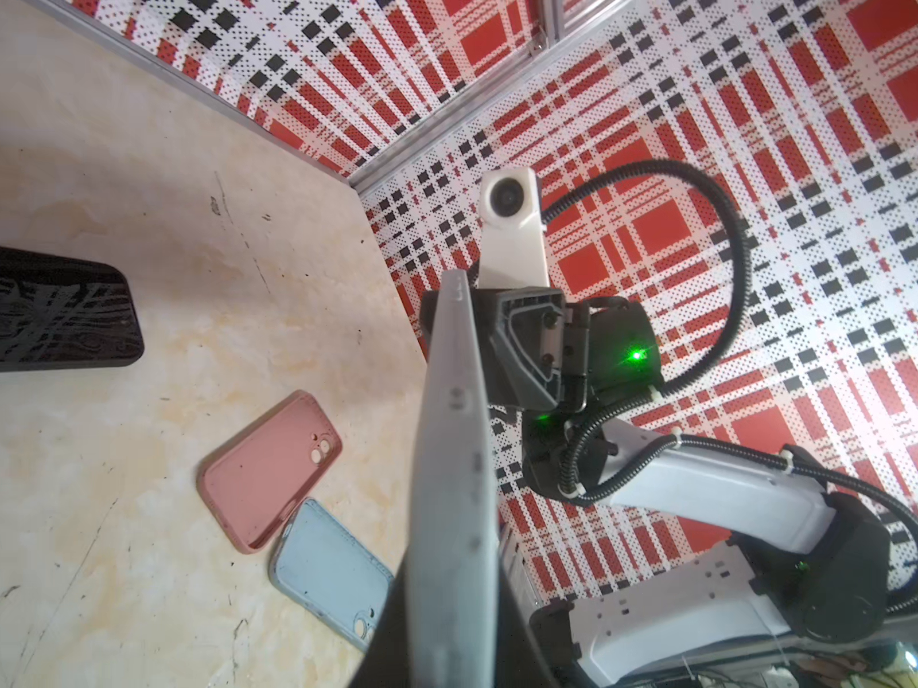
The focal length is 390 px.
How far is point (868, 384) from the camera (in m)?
0.589
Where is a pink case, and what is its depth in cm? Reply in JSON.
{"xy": [272, 470], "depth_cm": 34.6}
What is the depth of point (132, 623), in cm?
22.5
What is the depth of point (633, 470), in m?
0.314
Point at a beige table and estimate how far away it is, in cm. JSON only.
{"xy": [68, 178], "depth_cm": 29.5}
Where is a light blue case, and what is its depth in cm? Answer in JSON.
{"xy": [333, 575], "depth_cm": 35.8}
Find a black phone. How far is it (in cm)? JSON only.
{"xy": [9, 310], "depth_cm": 22.6}
